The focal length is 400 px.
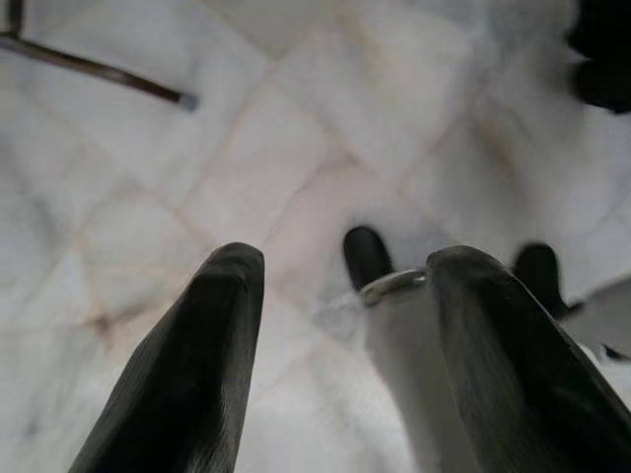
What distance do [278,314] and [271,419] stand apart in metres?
0.18

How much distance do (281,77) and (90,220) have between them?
395 mm

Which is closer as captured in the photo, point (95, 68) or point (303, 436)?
point (95, 68)

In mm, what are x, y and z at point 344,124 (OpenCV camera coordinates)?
(39, -182, 654)

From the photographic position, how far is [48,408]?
2.221 feet

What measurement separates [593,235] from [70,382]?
904 millimetres

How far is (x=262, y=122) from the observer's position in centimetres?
65.5

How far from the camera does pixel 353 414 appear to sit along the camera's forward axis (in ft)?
2.19

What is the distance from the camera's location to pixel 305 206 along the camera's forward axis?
65.8cm

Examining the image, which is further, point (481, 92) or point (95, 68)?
point (481, 92)

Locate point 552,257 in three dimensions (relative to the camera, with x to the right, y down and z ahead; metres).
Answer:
(0.358, 0.032, 0.622)

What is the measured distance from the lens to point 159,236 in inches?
26.14

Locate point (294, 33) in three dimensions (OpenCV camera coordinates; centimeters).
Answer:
(-4.3, -33.0, 64.9)

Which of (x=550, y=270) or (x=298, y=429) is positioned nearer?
(x=550, y=270)

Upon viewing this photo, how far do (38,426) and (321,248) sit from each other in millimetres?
564

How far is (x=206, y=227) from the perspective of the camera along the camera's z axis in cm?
66.2

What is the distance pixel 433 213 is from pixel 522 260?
154mm

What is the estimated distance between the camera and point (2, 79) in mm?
741

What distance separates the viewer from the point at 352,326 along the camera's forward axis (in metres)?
0.66

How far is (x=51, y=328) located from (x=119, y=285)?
5.42 inches

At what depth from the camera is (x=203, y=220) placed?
66.1cm
